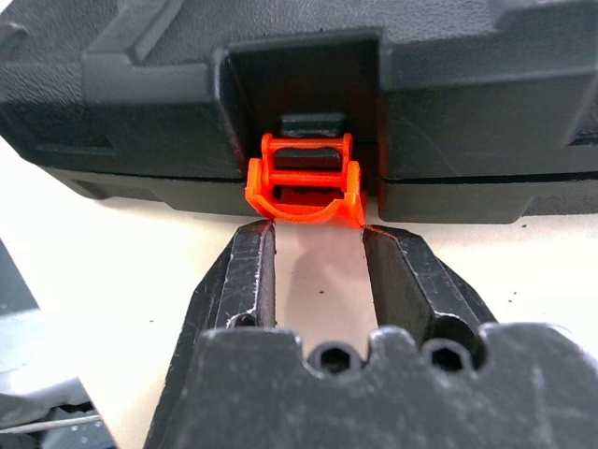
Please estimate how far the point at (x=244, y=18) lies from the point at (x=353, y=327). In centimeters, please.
8.7
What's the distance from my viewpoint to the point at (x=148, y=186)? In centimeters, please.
11.6
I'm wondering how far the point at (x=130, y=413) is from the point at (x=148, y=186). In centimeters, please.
7.0
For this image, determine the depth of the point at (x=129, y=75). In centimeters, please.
8.5
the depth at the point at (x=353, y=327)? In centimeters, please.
10.9
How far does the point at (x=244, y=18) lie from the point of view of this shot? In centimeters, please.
8.5
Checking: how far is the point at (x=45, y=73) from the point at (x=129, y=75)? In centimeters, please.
3.0
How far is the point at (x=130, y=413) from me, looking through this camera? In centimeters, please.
11.3
